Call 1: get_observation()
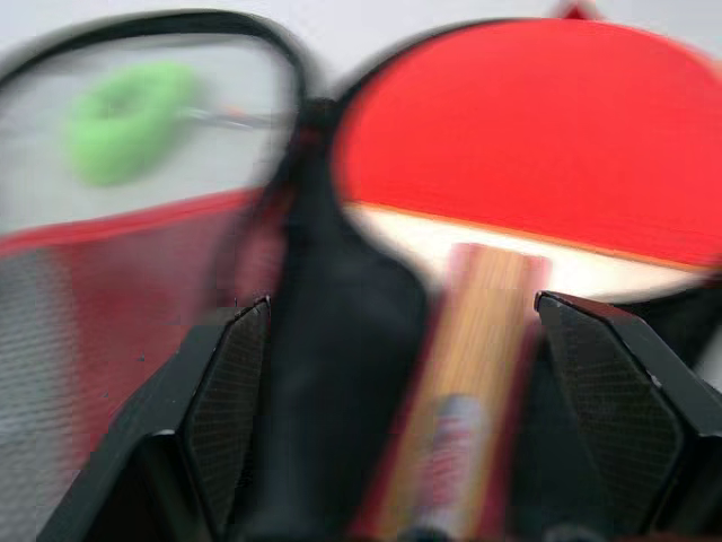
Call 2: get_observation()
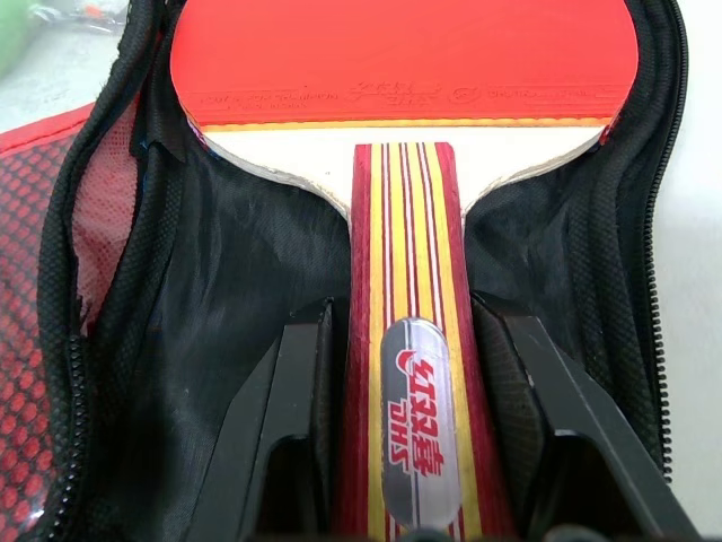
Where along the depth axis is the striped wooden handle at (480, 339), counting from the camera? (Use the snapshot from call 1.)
That's 14.0 cm.

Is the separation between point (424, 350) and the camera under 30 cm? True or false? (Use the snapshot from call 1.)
True

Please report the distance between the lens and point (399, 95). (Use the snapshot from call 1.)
Roughly 20.6 cm from the viewpoint.

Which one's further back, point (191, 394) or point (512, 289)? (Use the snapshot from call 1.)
It would be point (512, 289).

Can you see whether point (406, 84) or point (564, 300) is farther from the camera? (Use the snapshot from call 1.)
I think point (406, 84).

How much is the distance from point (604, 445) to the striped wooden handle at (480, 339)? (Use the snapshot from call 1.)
Looks like 6.3 cm.

